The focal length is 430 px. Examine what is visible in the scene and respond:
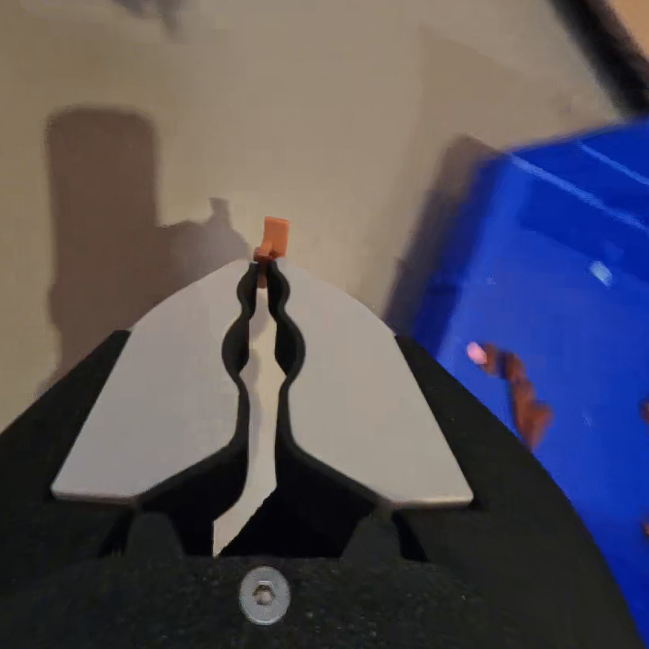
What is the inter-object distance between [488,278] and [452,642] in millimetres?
178

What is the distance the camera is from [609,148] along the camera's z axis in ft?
0.60

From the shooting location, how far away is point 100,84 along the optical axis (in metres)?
0.18

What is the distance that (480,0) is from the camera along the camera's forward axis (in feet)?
0.79

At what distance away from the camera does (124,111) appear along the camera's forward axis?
19.1 centimetres

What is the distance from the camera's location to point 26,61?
0.17 meters

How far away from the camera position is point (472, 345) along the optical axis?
0.885 feet

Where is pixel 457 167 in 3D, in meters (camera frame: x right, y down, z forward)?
(0.073, -0.091, 0.254)

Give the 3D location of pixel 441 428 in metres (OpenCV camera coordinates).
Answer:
(0.019, 0.017, 0.081)

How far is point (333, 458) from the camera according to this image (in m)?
0.07

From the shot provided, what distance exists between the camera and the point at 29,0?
0.17 meters

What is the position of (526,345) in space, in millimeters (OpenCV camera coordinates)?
(118, 10, 284)

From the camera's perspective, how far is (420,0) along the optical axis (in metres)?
0.23
